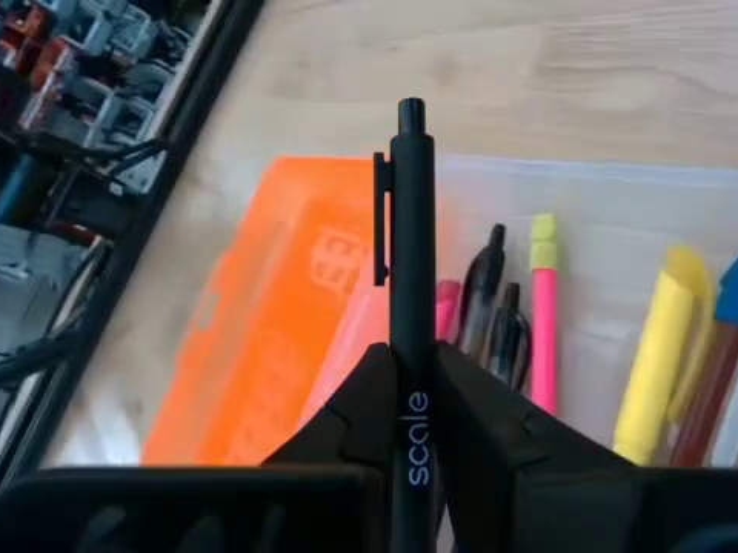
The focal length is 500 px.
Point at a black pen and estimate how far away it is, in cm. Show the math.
Location: (508, 363)
Endpoints: (491, 335), (530, 338)
Span in pixels = √((530 − 491)² + (338 − 335)²) = 39 px
True span ≈ 1.4 cm
Distance from the camera = focal length × true span / span in pixels = 500 × 1.4 / 39 = 17.9 cm
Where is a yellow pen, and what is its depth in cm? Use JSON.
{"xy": [683, 278], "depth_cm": 15.1}
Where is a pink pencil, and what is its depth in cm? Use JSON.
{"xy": [541, 228], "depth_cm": 19.2}
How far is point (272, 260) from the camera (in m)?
0.317
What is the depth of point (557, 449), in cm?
6.2
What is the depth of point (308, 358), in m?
0.269
